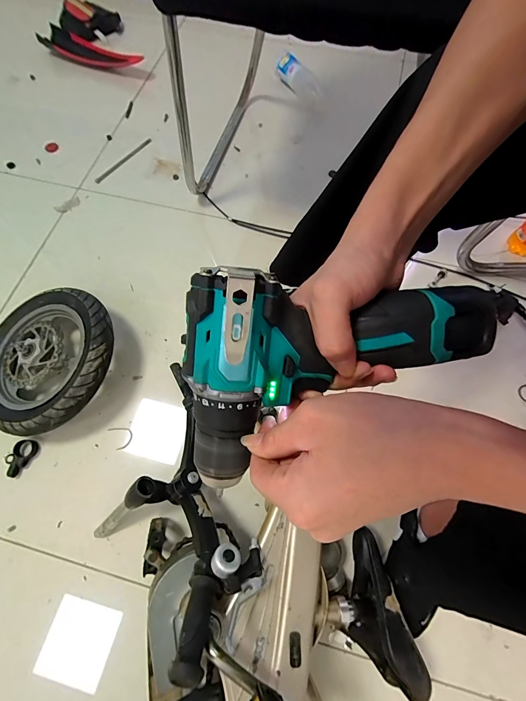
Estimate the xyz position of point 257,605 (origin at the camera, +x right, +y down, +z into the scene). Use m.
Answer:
(-0.007, 0.339, 0.430)

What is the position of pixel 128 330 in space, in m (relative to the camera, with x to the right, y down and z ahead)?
(-0.300, -0.045, 0.718)

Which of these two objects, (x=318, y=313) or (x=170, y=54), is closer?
(x=318, y=313)

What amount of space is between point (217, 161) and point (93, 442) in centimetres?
80.3

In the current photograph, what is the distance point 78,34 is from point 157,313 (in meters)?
0.965

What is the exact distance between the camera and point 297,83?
1033mm

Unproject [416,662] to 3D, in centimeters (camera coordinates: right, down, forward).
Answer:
(19.8, 40.2, 41.7)

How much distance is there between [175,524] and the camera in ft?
1.934

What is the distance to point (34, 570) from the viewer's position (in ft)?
1.821

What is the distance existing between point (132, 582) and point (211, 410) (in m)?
0.526

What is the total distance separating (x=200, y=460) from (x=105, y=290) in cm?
66.6

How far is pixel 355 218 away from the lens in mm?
223

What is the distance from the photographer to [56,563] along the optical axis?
21.90 inches

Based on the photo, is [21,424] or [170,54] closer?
[21,424]

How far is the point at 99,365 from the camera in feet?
1.896

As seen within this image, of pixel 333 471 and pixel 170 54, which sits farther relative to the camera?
pixel 170 54

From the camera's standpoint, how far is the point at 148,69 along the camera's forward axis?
3.442ft

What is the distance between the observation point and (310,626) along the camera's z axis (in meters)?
0.427

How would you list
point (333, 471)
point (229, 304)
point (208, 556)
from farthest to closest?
point (208, 556) → point (229, 304) → point (333, 471)

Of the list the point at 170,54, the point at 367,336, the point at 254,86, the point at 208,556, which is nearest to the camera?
the point at 367,336

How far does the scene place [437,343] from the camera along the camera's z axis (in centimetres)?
21.1

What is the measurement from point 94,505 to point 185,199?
0.741m

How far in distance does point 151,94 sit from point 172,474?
3.893 feet
